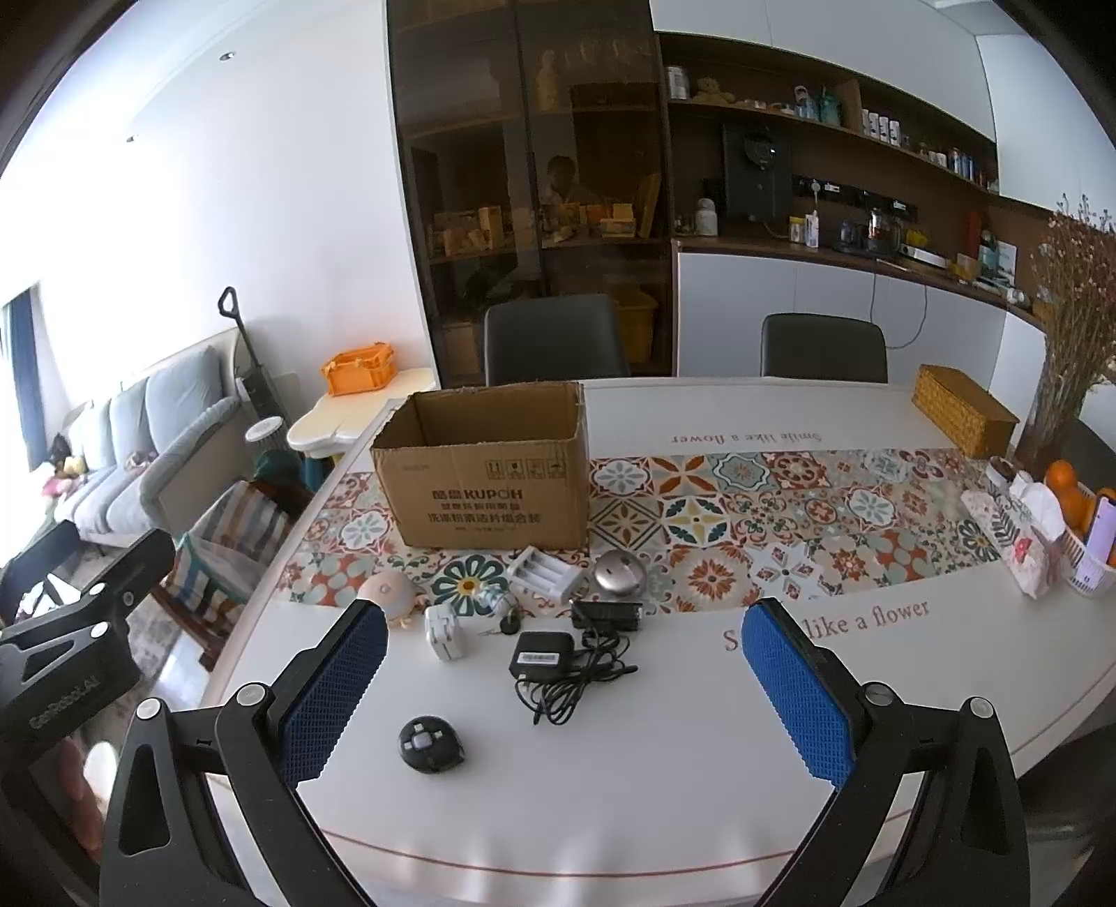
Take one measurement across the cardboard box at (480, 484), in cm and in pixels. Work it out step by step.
Real size ~ 20.5 cm
Edge pixels: (477, 387), (482, 548)
Size in the image = sqrt((482 - 477)**2 + (548 - 387)**2) = 161 px
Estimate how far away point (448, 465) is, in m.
0.435
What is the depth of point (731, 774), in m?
0.274
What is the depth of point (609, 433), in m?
0.714
